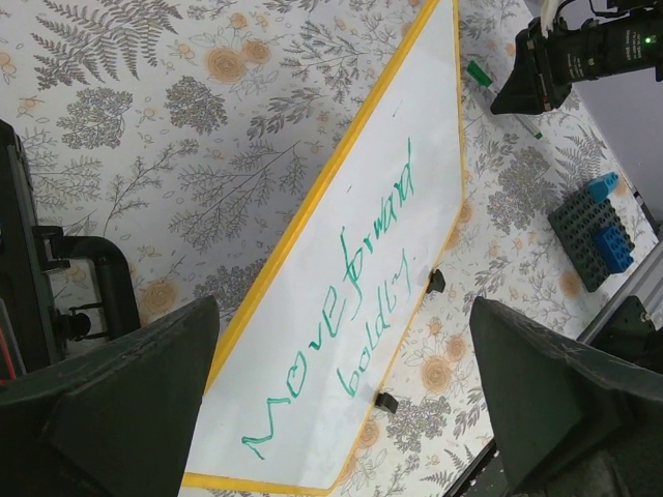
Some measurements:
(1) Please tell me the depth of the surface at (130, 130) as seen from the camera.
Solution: 16.8 inches
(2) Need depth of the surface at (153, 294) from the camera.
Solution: 16.1 inches
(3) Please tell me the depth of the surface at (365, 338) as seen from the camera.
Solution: 14.3 inches
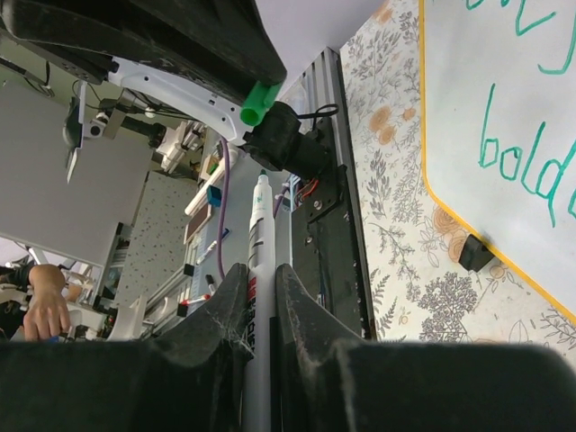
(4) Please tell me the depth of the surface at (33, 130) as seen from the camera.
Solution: 90.5 inches
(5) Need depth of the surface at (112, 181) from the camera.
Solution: 96.7 inches
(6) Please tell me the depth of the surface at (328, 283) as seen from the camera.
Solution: 20.4 inches
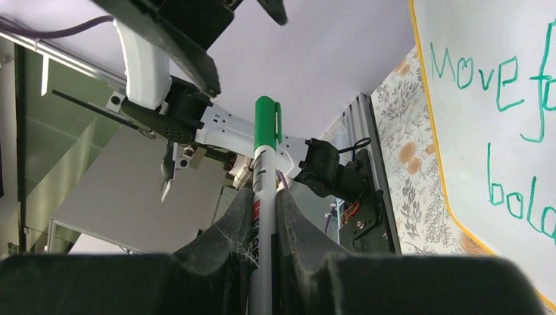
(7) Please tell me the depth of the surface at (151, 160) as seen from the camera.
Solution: 104.3 inches
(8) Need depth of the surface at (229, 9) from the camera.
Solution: 10.3 inches
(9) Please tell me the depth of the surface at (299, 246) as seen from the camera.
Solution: 3.2 inches
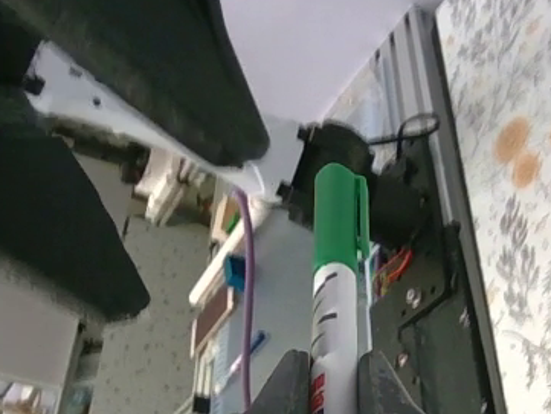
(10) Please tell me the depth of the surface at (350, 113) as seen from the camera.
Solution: 33.3 inches
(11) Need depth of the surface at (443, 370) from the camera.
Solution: 19.5 inches
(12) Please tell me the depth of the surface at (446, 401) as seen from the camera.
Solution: 18.9 inches
